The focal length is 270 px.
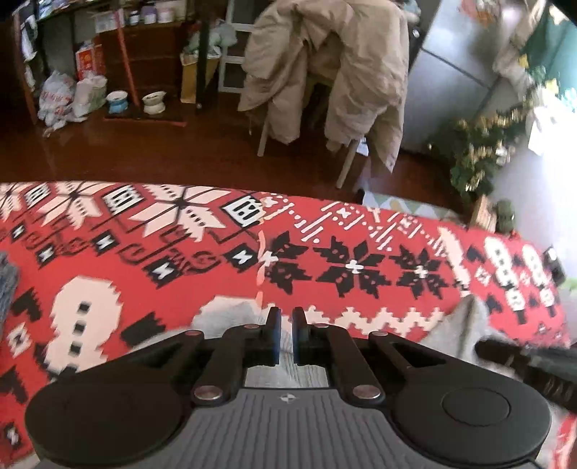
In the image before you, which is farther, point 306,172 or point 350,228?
point 306,172

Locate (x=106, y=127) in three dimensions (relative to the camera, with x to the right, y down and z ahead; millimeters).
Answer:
(-960, -654, 1067)

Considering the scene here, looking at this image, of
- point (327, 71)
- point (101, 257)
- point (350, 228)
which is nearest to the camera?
point (101, 257)

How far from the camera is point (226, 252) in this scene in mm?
228

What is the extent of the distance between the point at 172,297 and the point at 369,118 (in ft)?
2.67

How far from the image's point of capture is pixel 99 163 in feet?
3.04

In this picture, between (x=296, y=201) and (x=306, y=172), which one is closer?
(x=296, y=201)

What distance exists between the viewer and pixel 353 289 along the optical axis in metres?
0.23

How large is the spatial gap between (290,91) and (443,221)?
2.266 ft

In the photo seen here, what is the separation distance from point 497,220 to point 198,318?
1293 mm

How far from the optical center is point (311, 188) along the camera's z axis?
1.05 m

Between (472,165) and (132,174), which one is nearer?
(132,174)

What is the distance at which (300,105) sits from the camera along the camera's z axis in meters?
0.83

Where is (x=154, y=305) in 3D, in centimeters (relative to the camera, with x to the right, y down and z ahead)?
(-10.4, 4.1, 18.7)

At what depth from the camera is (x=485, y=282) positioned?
0.914ft

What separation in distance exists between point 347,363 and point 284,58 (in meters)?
0.85

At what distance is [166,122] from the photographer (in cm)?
114.4

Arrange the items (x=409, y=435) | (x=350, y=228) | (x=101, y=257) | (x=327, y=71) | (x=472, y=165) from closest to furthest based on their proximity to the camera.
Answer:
(x=409, y=435) → (x=101, y=257) → (x=350, y=228) → (x=327, y=71) → (x=472, y=165)

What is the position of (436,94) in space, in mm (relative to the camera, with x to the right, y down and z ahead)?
(764, -810, 1056)

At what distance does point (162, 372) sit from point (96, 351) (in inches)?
5.77

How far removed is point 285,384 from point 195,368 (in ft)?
0.33

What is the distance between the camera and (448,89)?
1015 mm

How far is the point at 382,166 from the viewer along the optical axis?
0.94 metres
